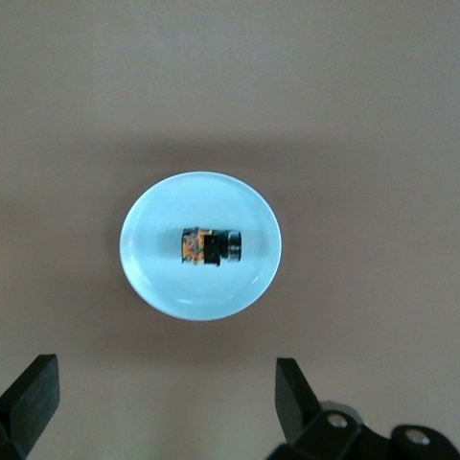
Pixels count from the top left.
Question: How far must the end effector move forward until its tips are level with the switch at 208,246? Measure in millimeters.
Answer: 251 millimeters from the fingertips.

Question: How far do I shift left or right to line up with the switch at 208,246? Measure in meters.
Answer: My estimate is 0.028 meters right.

